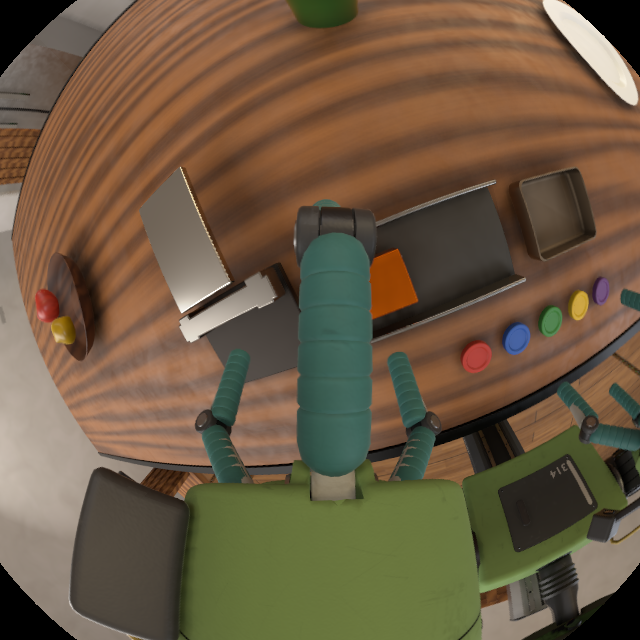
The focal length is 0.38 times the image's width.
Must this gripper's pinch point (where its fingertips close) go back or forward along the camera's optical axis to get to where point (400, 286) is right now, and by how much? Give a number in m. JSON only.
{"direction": "forward", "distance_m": 0.065}

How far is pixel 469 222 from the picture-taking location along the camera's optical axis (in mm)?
196

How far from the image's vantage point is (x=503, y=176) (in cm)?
17.8

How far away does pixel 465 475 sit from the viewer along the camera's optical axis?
1420mm

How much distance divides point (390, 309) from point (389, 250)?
52 mm

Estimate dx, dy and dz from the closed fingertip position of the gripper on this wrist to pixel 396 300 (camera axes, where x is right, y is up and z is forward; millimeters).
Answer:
(65, 17, 70)

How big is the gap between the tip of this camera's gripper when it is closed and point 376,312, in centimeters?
9.1

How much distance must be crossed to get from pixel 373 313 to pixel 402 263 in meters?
0.050

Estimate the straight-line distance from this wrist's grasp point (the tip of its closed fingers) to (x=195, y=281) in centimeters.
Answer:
15.9

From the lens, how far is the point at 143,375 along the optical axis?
38.6 centimetres

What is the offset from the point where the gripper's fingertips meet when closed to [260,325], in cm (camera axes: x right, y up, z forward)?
(-7.0, -0.6, 14.7)

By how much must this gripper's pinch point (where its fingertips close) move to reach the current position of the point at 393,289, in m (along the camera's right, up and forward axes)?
(0.062, 0.026, 0.067)

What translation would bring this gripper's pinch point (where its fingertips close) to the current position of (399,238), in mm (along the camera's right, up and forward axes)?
(76, 79, 86)

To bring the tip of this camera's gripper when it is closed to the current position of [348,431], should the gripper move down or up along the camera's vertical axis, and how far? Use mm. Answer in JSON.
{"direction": "down", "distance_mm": 17}

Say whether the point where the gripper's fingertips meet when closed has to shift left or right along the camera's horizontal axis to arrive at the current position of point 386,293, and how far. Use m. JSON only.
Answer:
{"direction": "right", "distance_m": 0.056}

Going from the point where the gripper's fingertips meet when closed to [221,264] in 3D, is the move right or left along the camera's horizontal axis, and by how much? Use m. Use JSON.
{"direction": "left", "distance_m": 0.092}

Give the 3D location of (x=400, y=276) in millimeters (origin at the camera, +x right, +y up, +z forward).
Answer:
(68, 37, 194)

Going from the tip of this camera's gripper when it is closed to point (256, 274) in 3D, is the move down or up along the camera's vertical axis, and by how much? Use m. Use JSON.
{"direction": "up", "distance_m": 0.043}

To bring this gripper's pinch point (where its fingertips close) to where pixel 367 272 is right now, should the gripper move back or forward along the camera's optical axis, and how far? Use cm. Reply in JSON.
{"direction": "back", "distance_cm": 8.7}

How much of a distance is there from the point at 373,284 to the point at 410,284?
3.2cm
